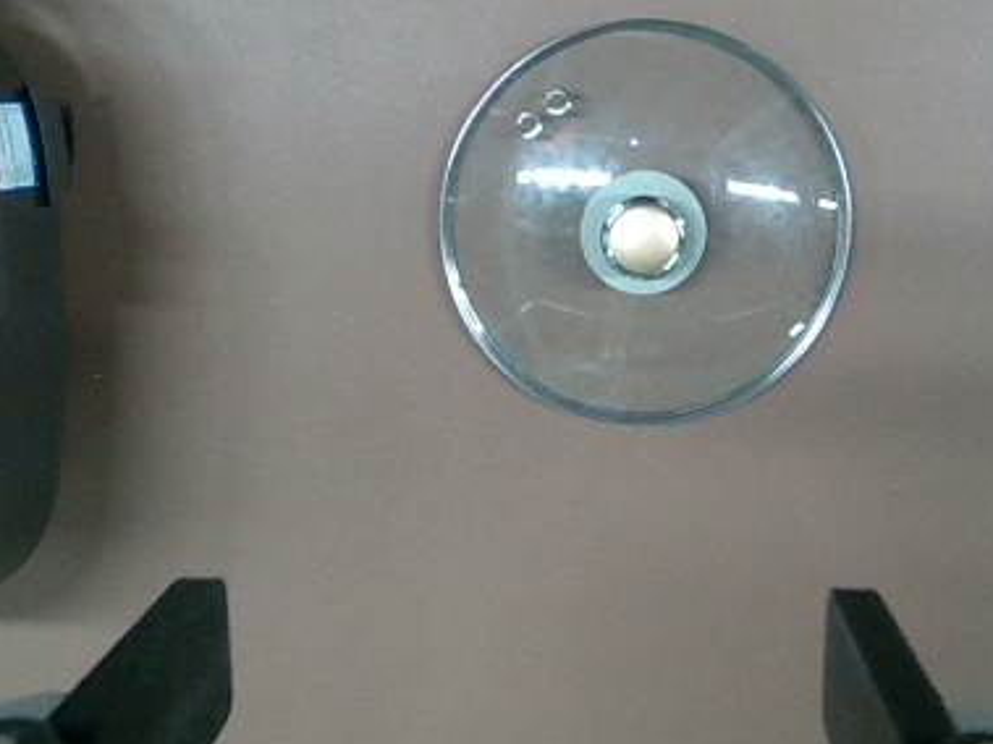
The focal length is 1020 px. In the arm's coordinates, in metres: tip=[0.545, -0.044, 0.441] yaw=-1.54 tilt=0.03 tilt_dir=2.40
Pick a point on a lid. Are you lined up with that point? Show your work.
Lid: at (645, 210)
Spot straight below the gripper: (592, 282)
Offset right in the image ≈ 0.031 m
Offset up in the image ≈ 0.046 m
Image right, in the arm's axes = (cos(yaw), sin(yaw)) = (cos(-1.54), sin(-1.54)) = (0.031, -1.000)
Image up, in the arm's axes = (-sin(yaw), cos(yaw)) = (1.000, 0.031)
Move = offset right × image right + offset up × image up = 0.031 × (0.031, -1.000) + 0.046 × (1.000, 0.031) = (0.047, -0.030) m
Target = tip + move = (0.545, -0.044) + (0.047, -0.030) = (0.592, -0.074) m
Distance to move = √(0.047² + (-0.030)²) = 0.056 m
Lined up (within 0.02 m)? 0.056 ≥ 0.02, so no
